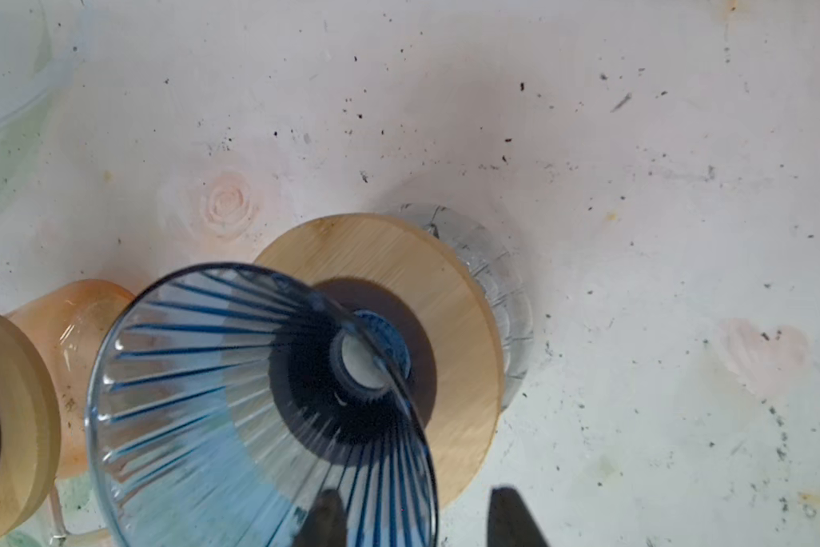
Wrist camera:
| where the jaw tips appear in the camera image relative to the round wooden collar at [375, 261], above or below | below |
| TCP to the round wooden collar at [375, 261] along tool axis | 8.9 centimetres |
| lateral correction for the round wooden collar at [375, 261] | 1.1 centimetres to the left |
